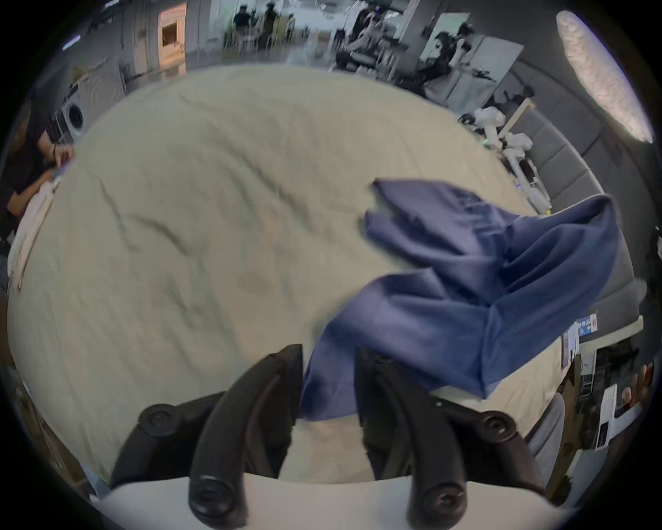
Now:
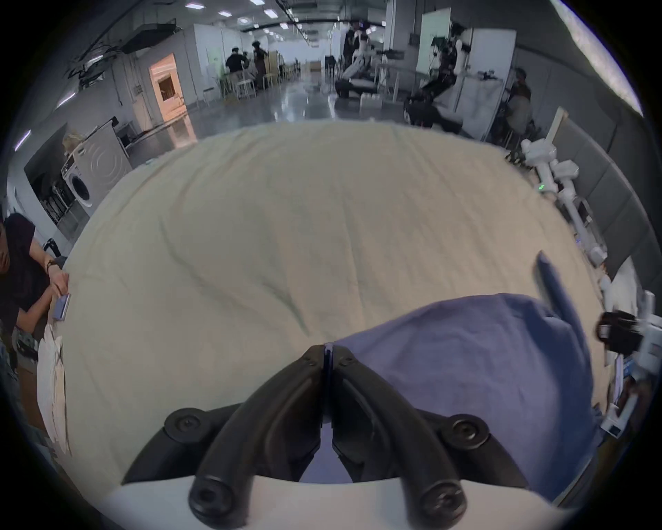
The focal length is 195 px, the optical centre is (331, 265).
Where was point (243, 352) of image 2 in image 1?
[220, 116]
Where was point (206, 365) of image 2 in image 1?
[195, 122]
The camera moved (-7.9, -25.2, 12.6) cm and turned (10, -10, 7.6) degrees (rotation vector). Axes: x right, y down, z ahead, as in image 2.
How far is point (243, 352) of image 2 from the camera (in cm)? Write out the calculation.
Same point in image 1: (220, 116)
Lens distortion: too large to triangulate
Depth by eye ~ 15.8 cm
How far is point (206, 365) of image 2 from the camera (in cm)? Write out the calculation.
Same point in image 1: (195, 122)
Lens distortion: too large to triangulate
Depth by eye ~ 14.7 cm
